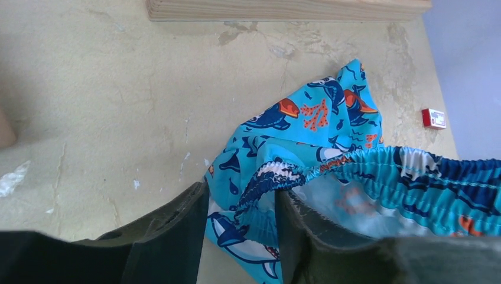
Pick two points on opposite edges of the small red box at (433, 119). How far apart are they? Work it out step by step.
Physical size ≈ 4.2 cm
Edge pixels: (433, 109), (433, 128)
Apparent size = 128 - 109 = 19 px
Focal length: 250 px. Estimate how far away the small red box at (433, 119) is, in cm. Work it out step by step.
Depth = focal length * physical size / apparent size = 250 * 4.2 / 19 = 55.3 cm
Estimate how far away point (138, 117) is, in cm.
23.9
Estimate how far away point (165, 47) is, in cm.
26.3
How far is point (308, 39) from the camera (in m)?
0.382
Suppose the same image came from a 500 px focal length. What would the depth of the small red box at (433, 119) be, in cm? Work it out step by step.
Depth = focal length * physical size / apparent size = 500 * 4.2 / 19 = 110.5 cm
